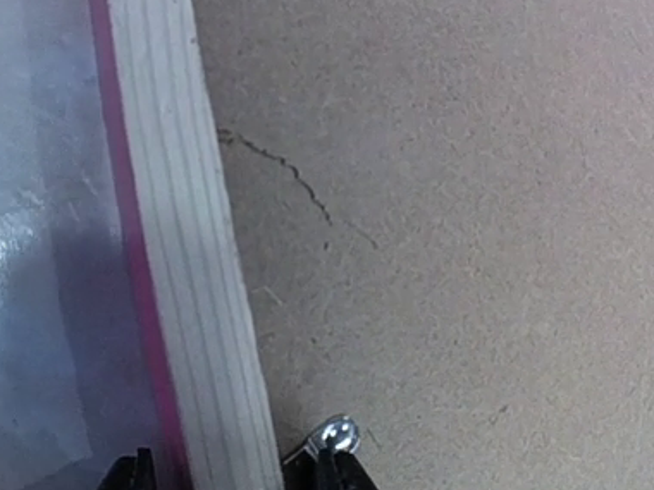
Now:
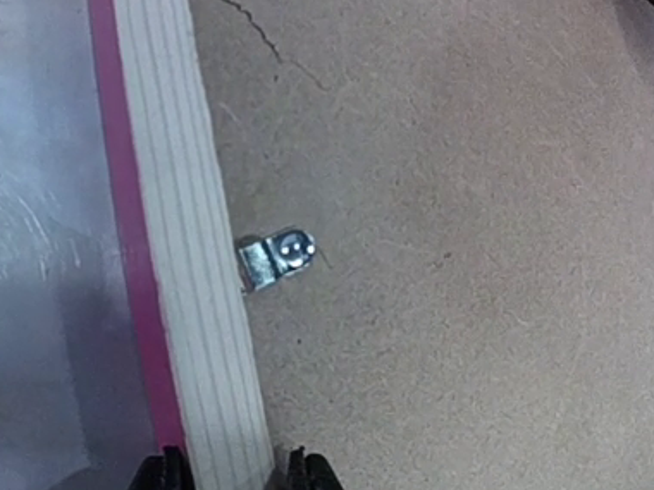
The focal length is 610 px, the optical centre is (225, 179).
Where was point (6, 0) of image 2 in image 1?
[5, 211]
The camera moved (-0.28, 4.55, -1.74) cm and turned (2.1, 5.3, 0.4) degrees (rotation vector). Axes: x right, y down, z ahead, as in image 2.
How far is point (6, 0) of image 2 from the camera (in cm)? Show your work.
Same point in image 1: (5, 211)
Lens distortion: too large to triangulate
Depth ~ 11.4 cm
